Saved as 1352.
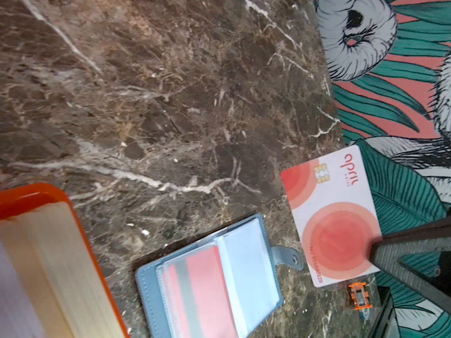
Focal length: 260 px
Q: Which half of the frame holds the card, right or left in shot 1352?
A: Right
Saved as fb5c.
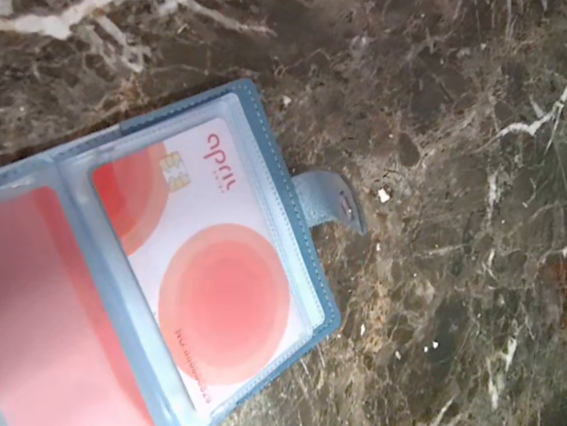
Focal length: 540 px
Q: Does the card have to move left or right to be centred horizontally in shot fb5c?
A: Right
